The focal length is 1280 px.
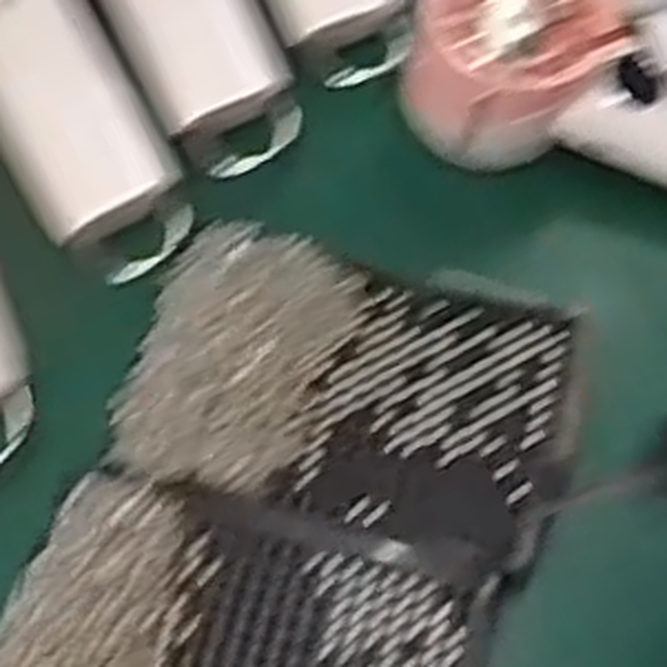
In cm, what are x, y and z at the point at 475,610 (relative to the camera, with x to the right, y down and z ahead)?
(4.2, 8.2, 38.1)

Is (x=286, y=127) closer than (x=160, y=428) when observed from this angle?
No

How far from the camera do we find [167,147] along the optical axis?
0.446 metres

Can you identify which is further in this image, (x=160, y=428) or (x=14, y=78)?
(x=14, y=78)

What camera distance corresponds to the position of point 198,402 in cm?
40.3

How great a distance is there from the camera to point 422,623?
0.384 metres

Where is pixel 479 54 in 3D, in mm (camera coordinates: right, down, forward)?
(47, -91, 410)

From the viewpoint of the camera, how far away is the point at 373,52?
45.9cm

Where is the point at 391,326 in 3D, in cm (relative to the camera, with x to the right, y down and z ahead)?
(1.9, -0.2, 41.9)

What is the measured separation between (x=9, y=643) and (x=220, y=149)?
0.175m

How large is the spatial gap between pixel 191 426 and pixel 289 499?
0.037 metres

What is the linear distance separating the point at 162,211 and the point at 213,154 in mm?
27

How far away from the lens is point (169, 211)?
44.2 cm

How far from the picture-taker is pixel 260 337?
412 millimetres

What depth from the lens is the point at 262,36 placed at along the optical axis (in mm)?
457

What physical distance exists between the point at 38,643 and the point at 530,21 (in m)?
0.244

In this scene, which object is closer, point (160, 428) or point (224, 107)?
point (160, 428)

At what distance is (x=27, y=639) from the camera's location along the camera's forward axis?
379 mm

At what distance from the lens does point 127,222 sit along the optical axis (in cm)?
43.9

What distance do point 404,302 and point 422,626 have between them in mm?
105

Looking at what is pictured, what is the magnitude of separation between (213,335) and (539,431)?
0.351 feet
